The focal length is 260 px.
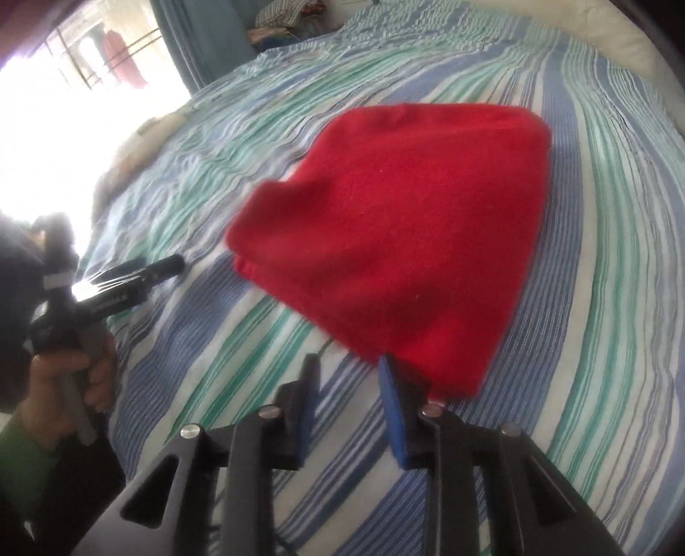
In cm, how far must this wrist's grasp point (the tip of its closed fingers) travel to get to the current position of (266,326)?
5.7

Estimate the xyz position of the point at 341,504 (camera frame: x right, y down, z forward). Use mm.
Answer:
(-2, 102, 96)

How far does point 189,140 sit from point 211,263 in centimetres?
37.5

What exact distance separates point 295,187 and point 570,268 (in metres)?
0.185

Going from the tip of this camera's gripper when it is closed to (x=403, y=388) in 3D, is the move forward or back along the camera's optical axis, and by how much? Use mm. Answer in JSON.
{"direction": "back", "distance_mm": 40}

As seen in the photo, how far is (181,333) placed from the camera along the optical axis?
0.163 meters

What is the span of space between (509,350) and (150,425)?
231 mm

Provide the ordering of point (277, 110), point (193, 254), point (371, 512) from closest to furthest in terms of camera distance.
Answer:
point (371, 512) → point (193, 254) → point (277, 110)

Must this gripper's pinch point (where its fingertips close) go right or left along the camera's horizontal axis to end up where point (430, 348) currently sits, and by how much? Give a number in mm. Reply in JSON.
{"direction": "right", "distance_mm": 36}

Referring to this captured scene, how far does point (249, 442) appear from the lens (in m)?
0.061

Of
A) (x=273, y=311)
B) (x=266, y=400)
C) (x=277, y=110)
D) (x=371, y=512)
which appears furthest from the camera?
(x=277, y=110)

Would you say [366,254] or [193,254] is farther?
[193,254]

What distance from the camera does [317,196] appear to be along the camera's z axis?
0.158m

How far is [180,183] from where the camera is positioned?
28.0 cm

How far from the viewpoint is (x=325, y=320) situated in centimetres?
13.8

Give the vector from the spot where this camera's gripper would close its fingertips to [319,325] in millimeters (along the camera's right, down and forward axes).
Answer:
(-15, -19, 13)

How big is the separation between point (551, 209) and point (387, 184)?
12.2cm

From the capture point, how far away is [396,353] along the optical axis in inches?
4.63

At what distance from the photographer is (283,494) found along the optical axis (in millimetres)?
103

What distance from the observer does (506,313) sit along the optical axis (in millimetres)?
111

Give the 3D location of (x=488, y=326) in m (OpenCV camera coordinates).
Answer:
(0.067, 0.016, 0.110)

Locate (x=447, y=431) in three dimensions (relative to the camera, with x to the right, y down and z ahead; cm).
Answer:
(3.0, 4.1, 6.5)

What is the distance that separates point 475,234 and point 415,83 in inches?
12.32

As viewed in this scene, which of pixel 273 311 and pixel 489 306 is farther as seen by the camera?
pixel 273 311

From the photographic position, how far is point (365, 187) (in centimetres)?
15.2

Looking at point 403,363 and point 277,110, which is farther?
point 277,110

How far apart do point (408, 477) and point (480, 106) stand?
0.290 metres
